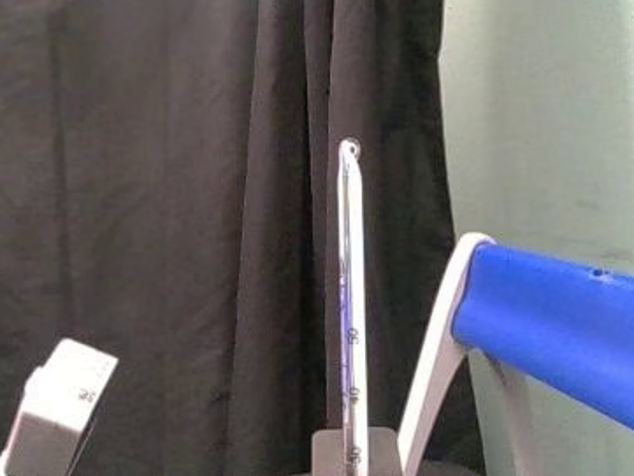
Q1. Estimate depth: the surface at column 288, row 392.
A) 104.2 centimeters
B) 208.9 centimeters
A1. A)

Q2. In this image, which is closer: the surface at column 187, row 81 or the surface at column 325, row 158?
A) the surface at column 187, row 81
B) the surface at column 325, row 158
A2. B)

Q3. Estimate the camera's range to the surface at column 483, row 364.
A) 187.6 centimeters
B) 71.9 centimeters
C) 303.0 centimeters
D) 116.1 centimeters
A3. D)

Q4. camera to the surface at column 118, row 223 distance pls
A) 118.2 centimeters
B) 222.0 centimeters
C) 62.9 centimeters
D) 417.0 centimeters
A4. A)

Q5. distance camera the surface at column 380, row 108
A) 93.8 centimeters
B) 193.5 centimeters
A5. A)

Q6. The surface at column 325, row 158 from the surface at column 524, row 332, distance?
A) 59.2 centimeters
B) 105.5 centimeters
A6. A)

Q7. Estimate the camera's range to the surface at column 524, row 332.
A) 41.8 centimeters
B) 26.9 centimeters
A7. A)

